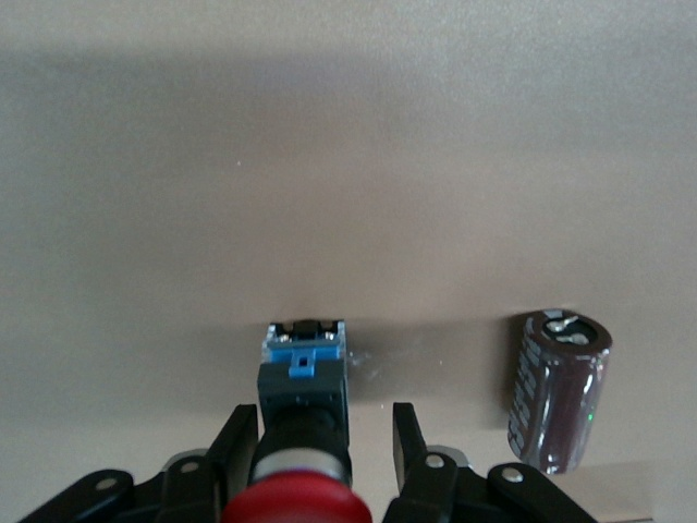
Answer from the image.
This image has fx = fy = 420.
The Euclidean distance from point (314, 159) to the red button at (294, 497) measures 9.8 centimeters.
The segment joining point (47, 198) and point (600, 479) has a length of 27.7 centimeters.
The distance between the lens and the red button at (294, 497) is 9.8 centimeters.
